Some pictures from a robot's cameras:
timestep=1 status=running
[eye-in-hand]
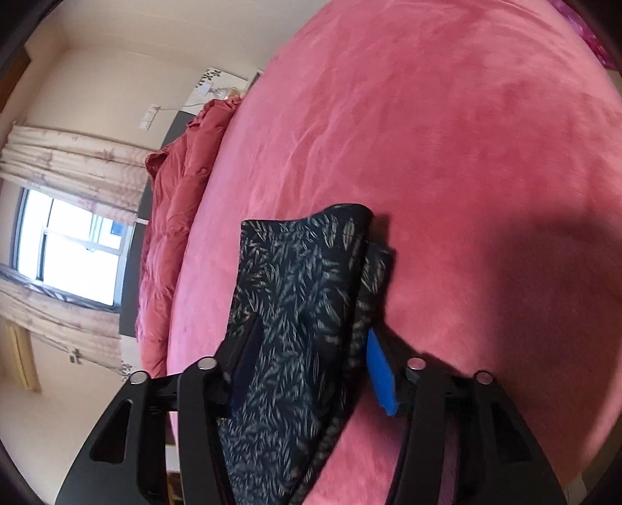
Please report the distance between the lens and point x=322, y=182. roughly 15.6cm
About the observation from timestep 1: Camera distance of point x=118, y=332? roughly 141.9cm
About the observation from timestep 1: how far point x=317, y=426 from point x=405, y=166 roughly 12.9cm
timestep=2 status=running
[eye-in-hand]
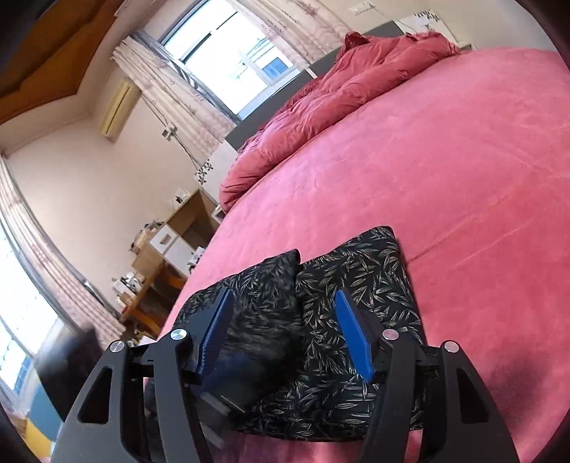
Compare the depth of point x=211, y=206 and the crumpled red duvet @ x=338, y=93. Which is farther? point x=211, y=206
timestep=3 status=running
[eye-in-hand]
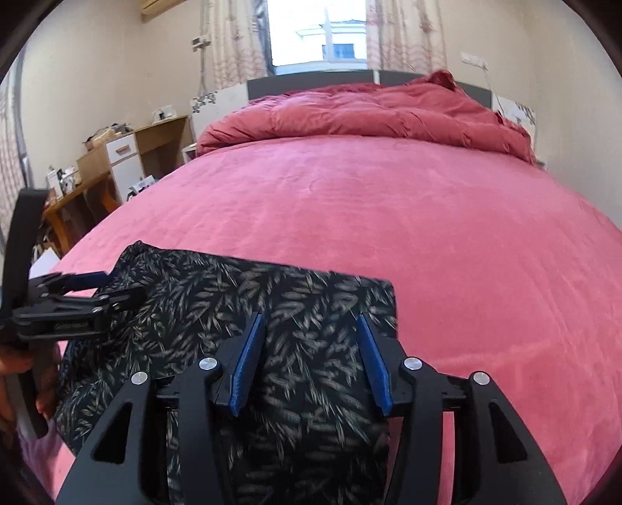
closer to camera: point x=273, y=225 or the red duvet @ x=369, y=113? point x=273, y=225
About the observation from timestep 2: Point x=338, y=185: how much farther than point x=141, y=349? roughly 33.7cm
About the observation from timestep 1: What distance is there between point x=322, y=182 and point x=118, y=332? roughly 210.8cm
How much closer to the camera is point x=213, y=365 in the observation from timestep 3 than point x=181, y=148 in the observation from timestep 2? 186.4cm
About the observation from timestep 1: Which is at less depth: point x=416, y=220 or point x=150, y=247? point x=416, y=220
